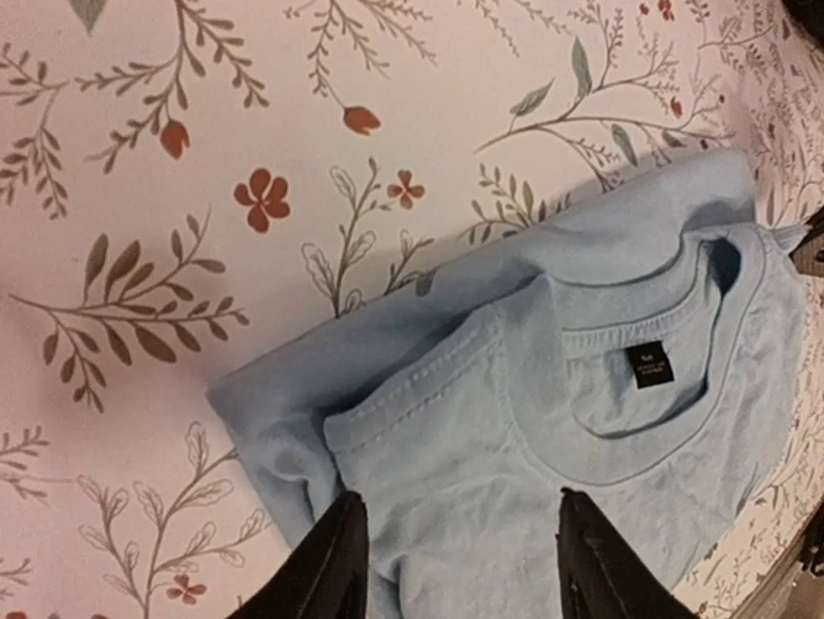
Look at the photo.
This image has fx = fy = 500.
Sideways adjustment for the pale blue cloth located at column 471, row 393? In cm, please. Return JSON. Positive means right.
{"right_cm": 0.2}
How far does the hand have to reach forward to get level with the pale blue cloth? In cm, please. Return JSON.
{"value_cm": 4.5}
